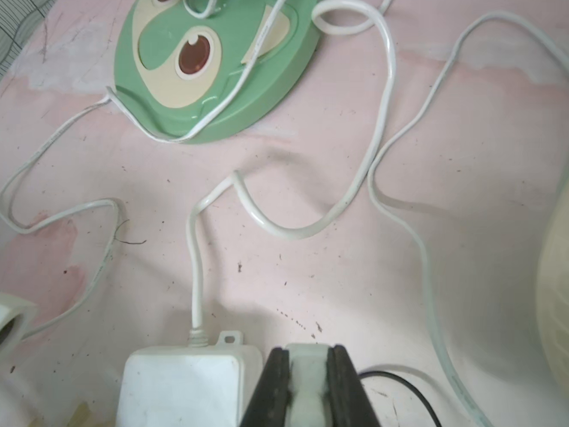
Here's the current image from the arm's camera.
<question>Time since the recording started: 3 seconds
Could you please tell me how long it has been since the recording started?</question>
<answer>It has been 3 seconds since the recording started.</answer>
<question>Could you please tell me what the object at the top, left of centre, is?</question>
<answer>A round green object with a cartoon-like face</answer>
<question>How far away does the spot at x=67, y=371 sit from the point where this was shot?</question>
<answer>22.9 cm.</answer>
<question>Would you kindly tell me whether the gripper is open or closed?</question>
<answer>The gripper looks nearly closed, with its dark fingers close together around something pale.</answer>
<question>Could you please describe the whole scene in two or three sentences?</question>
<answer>Several white cords run across a pale pink, worn surface scattered with small dark specks. A round green object with a cartoon-like face sits near the top, and a white box with a cord attached is near the bottom. Part of a dark gripper shows at the bottom edge, and a pale rounded object is partly visible on the right.</answer>
